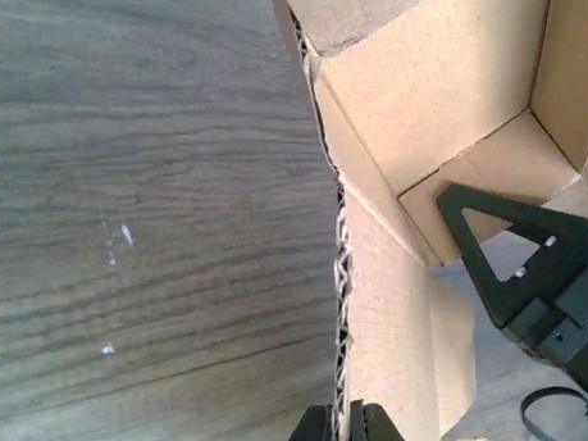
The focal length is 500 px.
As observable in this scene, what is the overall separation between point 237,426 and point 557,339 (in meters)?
0.185

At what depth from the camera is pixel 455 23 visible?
0.571 ft

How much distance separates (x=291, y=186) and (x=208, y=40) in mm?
114

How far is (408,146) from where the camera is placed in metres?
0.239

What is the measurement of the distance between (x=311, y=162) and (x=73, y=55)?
16.2 centimetres

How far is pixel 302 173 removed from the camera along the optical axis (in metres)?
0.364

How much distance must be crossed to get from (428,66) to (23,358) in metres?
0.229

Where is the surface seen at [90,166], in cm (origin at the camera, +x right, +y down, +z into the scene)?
(-11.3, -3.0, 29.3)

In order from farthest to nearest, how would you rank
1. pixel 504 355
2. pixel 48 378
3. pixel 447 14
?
1. pixel 504 355
2. pixel 48 378
3. pixel 447 14

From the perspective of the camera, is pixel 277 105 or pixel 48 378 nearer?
pixel 48 378

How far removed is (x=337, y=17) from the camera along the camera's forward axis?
0.270 feet

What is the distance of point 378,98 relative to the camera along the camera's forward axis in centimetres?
19.4

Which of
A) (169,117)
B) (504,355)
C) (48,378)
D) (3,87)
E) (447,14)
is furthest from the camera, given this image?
(504,355)

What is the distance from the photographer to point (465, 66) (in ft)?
0.652

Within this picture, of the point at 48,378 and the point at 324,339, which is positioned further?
the point at 324,339

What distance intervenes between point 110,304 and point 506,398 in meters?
0.328

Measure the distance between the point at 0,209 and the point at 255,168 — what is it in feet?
0.487

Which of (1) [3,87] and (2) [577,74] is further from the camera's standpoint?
(1) [3,87]

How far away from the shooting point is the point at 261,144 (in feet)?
1.160

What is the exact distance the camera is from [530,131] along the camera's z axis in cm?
26.0

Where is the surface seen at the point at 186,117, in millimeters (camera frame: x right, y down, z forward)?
(-68, -65, 331)

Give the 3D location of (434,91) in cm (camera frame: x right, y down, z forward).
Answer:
(5.8, -5.3, 20.6)

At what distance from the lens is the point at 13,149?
276 millimetres
